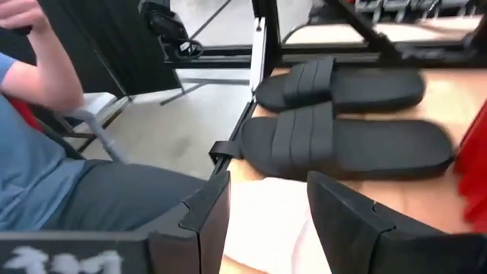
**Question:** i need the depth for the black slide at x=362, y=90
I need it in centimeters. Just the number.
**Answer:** 37.7

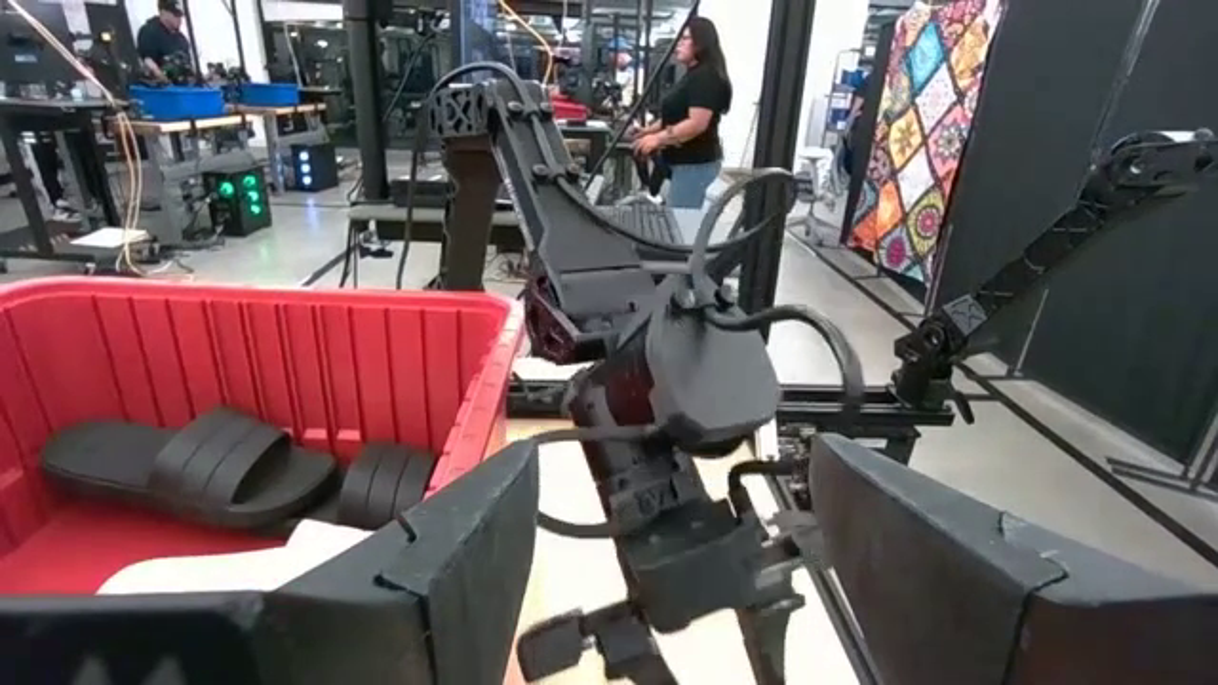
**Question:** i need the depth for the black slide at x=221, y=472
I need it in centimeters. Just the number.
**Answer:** 50.3

